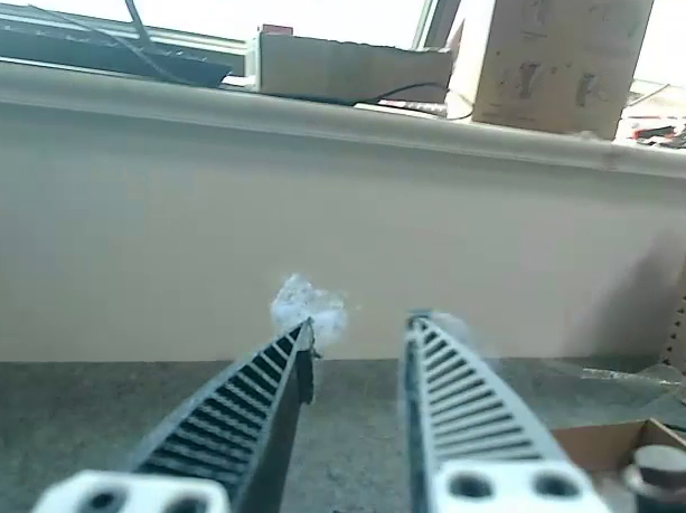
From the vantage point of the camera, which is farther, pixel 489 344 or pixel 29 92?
pixel 489 344

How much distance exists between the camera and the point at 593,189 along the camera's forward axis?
0.57 m

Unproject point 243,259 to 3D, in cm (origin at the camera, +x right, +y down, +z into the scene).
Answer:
(-9.8, 0.3, 49.8)

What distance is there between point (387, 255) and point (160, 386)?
10.09 inches

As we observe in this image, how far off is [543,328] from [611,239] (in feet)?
0.43

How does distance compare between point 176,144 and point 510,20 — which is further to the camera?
point 510,20

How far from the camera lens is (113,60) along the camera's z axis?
413mm

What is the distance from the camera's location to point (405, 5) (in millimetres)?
835

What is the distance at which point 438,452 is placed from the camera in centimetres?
8.7

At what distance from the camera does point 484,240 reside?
0.56m

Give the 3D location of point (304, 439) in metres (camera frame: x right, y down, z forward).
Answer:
(-0.031, 0.152, 0.419)

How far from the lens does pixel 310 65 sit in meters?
0.45

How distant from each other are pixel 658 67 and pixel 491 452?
141.8 cm

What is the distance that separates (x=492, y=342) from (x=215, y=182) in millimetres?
367

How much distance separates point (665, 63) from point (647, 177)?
0.82m

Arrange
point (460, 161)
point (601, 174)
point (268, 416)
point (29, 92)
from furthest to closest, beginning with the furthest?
1. point (601, 174)
2. point (460, 161)
3. point (29, 92)
4. point (268, 416)

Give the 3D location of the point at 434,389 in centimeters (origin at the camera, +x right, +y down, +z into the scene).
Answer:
(1.8, 2.6, 9.8)

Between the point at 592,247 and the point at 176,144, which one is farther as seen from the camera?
the point at 592,247

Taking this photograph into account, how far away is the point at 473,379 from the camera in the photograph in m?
0.10

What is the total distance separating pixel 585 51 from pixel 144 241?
510 millimetres

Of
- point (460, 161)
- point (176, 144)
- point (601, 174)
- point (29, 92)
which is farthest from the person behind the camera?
point (601, 174)

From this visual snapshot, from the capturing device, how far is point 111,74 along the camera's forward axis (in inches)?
16.06

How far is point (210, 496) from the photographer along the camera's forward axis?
72 mm
